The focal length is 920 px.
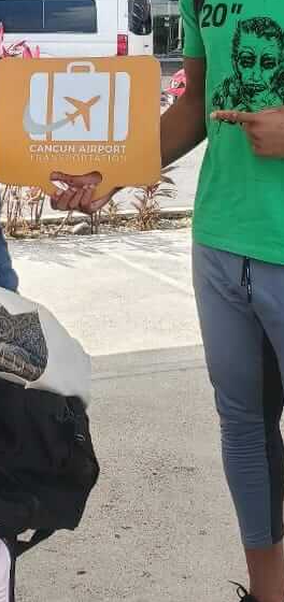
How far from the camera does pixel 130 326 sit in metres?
4.73

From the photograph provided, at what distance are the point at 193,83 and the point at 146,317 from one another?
292 centimetres

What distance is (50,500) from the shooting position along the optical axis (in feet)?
5.40

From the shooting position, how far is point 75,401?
1.77 m

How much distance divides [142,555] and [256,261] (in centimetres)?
118

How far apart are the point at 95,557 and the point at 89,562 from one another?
30 mm

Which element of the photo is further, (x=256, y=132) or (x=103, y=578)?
(x=103, y=578)

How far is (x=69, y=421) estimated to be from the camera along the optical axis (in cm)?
169

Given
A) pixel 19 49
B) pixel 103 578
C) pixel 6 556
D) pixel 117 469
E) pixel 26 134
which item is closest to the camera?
pixel 6 556

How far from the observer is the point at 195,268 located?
2002 millimetres

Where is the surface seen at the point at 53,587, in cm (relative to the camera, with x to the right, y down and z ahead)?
(-24, 74, 255)

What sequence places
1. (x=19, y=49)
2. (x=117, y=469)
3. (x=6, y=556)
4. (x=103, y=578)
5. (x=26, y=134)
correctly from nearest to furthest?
(x=6, y=556), (x=26, y=134), (x=103, y=578), (x=117, y=469), (x=19, y=49)

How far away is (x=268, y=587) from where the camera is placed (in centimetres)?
224

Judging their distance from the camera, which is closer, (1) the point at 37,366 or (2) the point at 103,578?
(1) the point at 37,366

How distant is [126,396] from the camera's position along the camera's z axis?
12.5 ft

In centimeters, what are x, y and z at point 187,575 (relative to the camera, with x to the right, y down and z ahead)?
(11, 71, 259)

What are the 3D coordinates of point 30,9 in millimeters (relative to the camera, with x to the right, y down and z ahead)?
(-2166, -5705, 17406)

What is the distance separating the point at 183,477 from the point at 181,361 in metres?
1.11

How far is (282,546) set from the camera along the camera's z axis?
2185 millimetres

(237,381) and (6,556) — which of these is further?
(237,381)

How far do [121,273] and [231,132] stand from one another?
397 centimetres

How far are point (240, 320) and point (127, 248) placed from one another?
4.59m

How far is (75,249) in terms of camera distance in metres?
6.41
